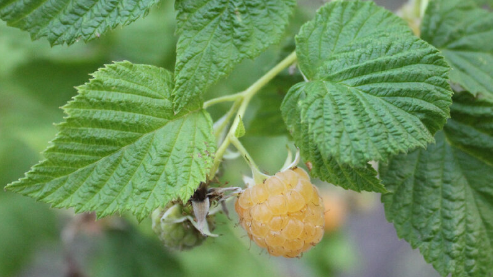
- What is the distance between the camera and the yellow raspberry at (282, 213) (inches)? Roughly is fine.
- 8 in
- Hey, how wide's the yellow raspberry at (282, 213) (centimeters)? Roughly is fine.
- 2 cm
